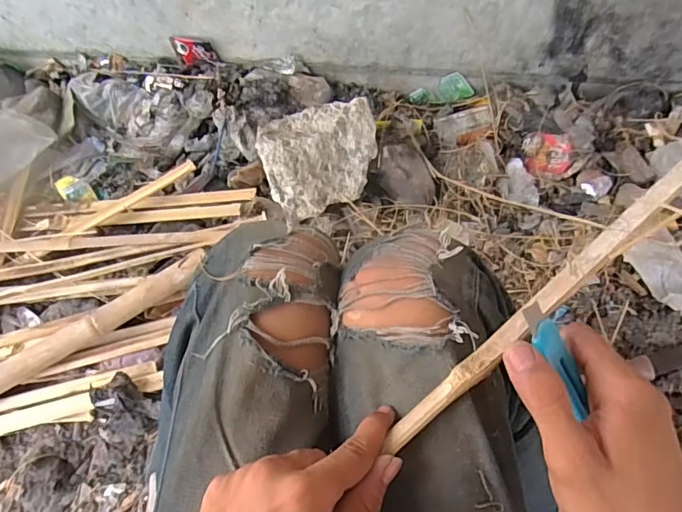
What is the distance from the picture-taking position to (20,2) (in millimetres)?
945

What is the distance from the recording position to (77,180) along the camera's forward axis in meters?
0.94

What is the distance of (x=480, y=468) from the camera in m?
0.31

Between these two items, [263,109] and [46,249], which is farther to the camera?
[263,109]

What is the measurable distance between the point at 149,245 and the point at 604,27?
35.38 inches

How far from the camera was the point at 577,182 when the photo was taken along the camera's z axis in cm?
96.3

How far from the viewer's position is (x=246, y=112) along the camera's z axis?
97.4cm

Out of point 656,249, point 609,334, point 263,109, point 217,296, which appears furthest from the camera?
point 263,109

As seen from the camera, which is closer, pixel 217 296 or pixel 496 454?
pixel 496 454

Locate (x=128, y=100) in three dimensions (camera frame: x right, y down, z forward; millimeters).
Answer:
(-449, -328, 1019)

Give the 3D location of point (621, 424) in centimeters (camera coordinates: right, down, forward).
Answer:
(14.5, 8.7, 25.3)

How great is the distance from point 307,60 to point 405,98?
8.80 inches

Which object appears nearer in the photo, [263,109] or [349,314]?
[349,314]

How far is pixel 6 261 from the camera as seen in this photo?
84.7 cm

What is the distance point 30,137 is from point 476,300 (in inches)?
38.14

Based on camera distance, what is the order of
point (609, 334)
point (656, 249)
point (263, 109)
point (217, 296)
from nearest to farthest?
point (217, 296) → point (609, 334) → point (656, 249) → point (263, 109)

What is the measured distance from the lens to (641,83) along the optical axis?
963 mm

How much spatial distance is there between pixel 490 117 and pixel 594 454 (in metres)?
0.85

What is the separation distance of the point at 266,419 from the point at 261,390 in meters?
0.02

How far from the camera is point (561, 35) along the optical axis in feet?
2.97

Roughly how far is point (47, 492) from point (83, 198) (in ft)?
1.69

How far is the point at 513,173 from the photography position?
0.97m

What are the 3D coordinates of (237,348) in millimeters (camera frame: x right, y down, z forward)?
(-71, 64, 333)
